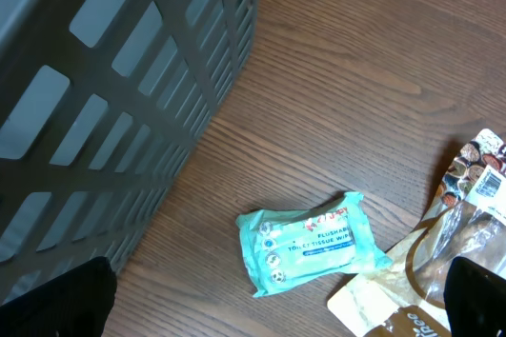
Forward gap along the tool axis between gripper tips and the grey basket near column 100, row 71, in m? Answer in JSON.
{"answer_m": 0.045}

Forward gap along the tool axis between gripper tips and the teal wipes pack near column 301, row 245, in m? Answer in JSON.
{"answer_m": 0.145}

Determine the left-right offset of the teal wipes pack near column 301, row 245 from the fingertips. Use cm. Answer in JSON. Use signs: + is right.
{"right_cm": 3.2}

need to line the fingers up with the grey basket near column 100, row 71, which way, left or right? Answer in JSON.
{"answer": "left"}

